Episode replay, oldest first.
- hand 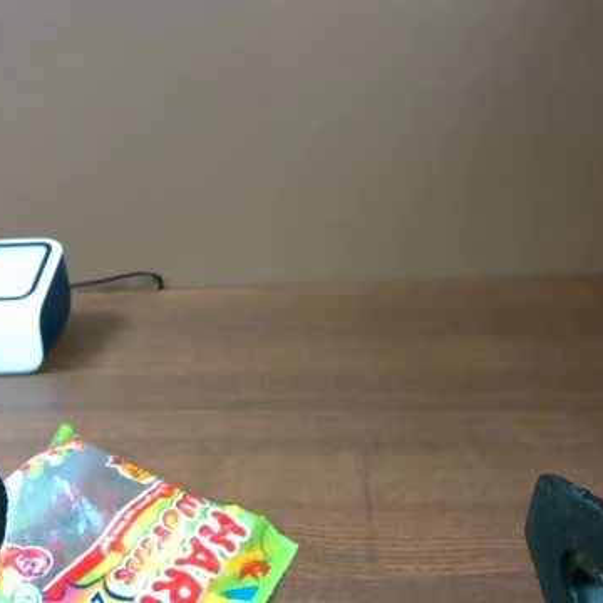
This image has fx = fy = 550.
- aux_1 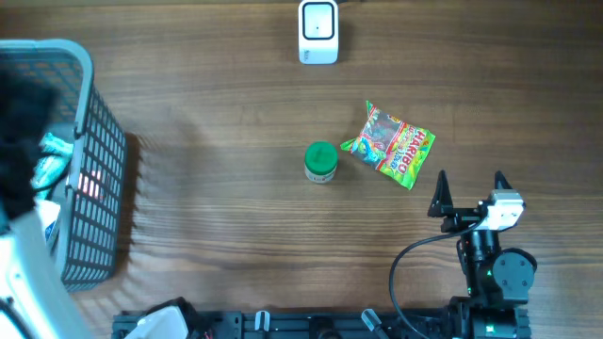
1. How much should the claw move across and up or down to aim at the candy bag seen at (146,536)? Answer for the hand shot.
6.1 centimetres left / 15.1 centimetres down
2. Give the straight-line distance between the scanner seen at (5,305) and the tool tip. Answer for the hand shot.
44.0 centimetres
